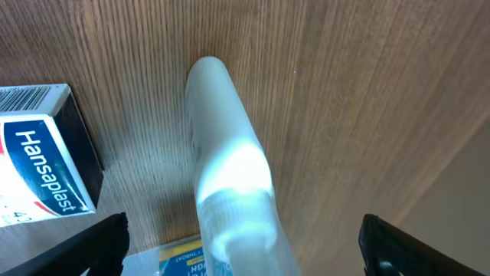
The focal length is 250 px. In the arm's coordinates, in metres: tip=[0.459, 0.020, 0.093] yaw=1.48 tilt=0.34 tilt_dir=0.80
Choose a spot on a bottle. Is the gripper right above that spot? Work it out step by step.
Bottle: pixel (246, 244)
Going straight down, the gripper lands at: (204, 95)
Offset right in the picture ≈ -0.003 m
Offset up in the picture ≈ 0.009 m, after correcting for the viewing angle (in raw pixels, the point is below the landing spot)
Picture right, in the arm's axes = (cos(yaw), sin(yaw)) = (cos(1.48), sin(1.48)) = (0.091, 0.996)
Picture up, in the arm's axes = (-sin(yaw), cos(yaw)) = (-0.996, 0.091)
Move = offset right * picture right + offset up * picture up = -0.003 * (0.091, 0.996) + 0.009 * (-0.996, 0.091) = (-0.009, -0.002) m
Goal = tip + move = (0.459, 0.020) + (-0.009, -0.002) = (0.450, 0.018) m
Length of the move = sqrt((-0.009)^2 + (-0.002)^2) = 0.009 m
Lined up (within 0.02 m)? 0.009 < 0.02, so yes
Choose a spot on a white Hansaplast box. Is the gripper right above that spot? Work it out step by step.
White Hansaplast box: pixel (50, 165)
Going straight down, the gripper lands at: (204, 95)
Offset right in the picture ≈ -0.091 m
Offset up in the picture ≈ -0.010 m
Picture right, in the arm's axes = (cos(yaw), sin(yaw)) = (cos(1.48), sin(1.48)) = (0.091, 0.996)
Picture up, in the arm's axes = (-sin(yaw), cos(yaw)) = (-0.996, 0.091)
Move = offset right * picture right + offset up * picture up = -0.091 * (0.091, 0.996) + (-0.010) * (-0.996, 0.091) = (0.002, -0.092) m
Goal = tip + move = (0.459, 0.020) + (0.002, -0.092) = (0.461, -0.072) m
Length of the move = sqrt(0.002^2 + (-0.092)^2) = 0.092 m
Lined up (within 0.02 m)? 0.092 >= 0.02, so no
